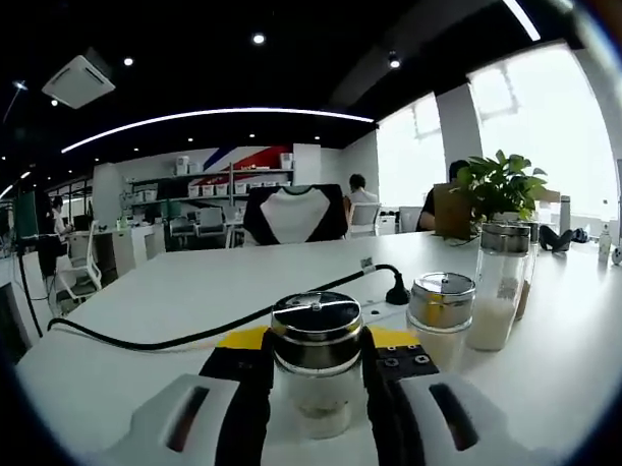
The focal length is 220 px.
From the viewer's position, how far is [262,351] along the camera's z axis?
0.261ft

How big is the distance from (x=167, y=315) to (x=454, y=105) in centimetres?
325.2

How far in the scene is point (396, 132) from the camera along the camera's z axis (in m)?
3.357

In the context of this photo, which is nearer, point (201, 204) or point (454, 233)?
point (454, 233)

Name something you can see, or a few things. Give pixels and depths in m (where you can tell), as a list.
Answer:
- white table (169, 296): 0.298 m
- short glass seasoning bottle (316, 370)
- short lidded jar (441, 308): 0.097 m
- black cable (180, 339)
- potted plant (501, 190): 0.519 m

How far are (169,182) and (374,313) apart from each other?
3.607 meters

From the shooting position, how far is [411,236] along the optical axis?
0.932m

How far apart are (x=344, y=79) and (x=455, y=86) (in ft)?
5.447

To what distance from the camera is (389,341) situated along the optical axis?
8.2cm

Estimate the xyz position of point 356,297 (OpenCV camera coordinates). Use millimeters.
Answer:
(68, 97, 305)

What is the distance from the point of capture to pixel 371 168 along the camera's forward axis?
166.69 inches

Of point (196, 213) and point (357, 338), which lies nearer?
point (357, 338)

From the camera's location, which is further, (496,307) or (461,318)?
(496,307)

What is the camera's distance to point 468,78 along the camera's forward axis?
160.8 cm

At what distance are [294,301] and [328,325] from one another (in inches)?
1.13

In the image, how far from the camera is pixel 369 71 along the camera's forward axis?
237.2 cm

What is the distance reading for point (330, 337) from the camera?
0.082 m

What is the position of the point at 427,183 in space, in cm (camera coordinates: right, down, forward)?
(173.6, -74.7, 282.2)
